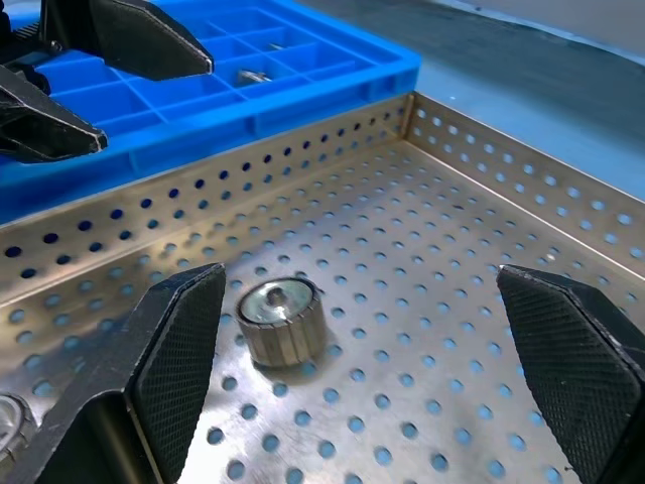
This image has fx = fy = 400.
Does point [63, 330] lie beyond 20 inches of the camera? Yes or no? no
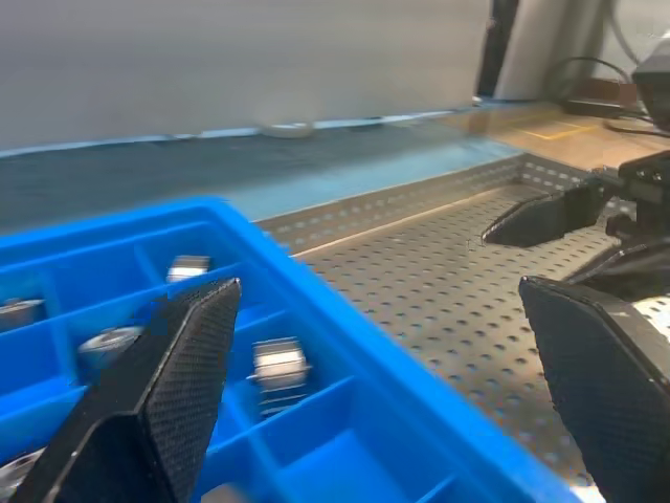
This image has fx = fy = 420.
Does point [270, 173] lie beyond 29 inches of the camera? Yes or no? no
